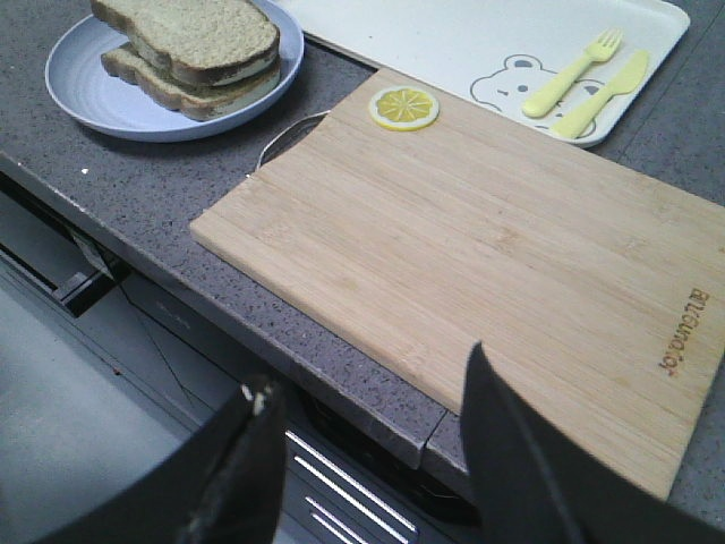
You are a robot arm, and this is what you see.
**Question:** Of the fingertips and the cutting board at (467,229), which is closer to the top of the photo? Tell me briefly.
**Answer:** The cutting board at (467,229) is nearer the top of the photo than the fingertips.

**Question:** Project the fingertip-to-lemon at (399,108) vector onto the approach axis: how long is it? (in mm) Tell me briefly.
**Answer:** 378 millimeters forward.

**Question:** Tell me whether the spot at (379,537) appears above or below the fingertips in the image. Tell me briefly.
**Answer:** The spot at (379,537) appears below the fingertips in the image.

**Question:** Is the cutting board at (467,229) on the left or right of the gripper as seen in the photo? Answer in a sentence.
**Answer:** That's right.

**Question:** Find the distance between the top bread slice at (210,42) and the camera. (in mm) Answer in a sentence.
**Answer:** The top bread slice at (210,42) sits about 460 millimeters away.

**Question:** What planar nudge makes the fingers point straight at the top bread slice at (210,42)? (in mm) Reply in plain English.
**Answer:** 128 millimeters to the left and 75 millimeters up, then it's aligned.

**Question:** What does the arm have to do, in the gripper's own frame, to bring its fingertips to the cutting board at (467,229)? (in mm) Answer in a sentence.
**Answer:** The TCP reaches the cutting board at (467,229) after a tool-frame translation of 70 millimeters to the right, 45 millimeters down and 271 millimeters forward.

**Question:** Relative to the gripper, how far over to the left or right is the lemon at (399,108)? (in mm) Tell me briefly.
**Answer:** 27 millimeters to the right, roughly.

